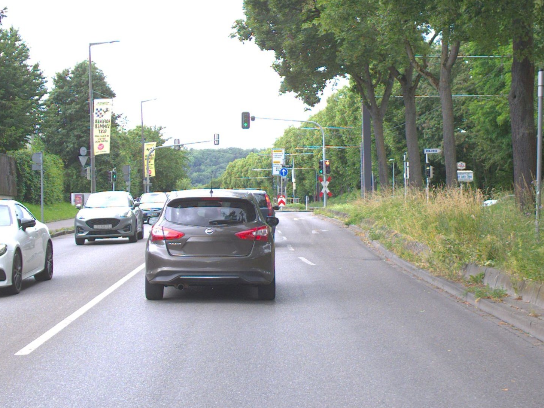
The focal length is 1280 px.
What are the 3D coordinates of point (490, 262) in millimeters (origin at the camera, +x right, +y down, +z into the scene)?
(3264, 869, 19236)

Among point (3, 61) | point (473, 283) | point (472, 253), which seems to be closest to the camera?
point (473, 283)

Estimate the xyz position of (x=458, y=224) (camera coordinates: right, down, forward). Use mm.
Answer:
(3468, 386, 23853)

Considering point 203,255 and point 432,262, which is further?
point 432,262

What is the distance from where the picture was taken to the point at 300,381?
404 inches

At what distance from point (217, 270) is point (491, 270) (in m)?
4.79

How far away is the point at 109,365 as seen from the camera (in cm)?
1119

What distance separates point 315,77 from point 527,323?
3325 cm

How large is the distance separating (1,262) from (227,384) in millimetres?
9830

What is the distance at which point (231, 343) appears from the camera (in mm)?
12754

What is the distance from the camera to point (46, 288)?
66.6 feet

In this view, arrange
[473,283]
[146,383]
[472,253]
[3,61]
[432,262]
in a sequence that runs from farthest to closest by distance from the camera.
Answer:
1. [3,61]
2. [432,262]
3. [472,253]
4. [473,283]
5. [146,383]

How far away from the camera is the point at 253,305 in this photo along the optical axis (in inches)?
671

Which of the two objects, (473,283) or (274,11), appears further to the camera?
(274,11)

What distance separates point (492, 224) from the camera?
22.6 meters

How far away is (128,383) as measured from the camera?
1011 cm

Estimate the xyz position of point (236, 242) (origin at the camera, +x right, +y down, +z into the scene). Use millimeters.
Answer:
(-456, 492, 16467)

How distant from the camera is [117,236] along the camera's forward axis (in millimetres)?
37746

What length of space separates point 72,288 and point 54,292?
0.69 metres

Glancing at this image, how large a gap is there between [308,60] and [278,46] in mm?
2469

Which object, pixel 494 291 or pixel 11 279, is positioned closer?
pixel 494 291

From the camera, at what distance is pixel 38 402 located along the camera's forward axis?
9.19 meters

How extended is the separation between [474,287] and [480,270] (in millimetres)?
1283
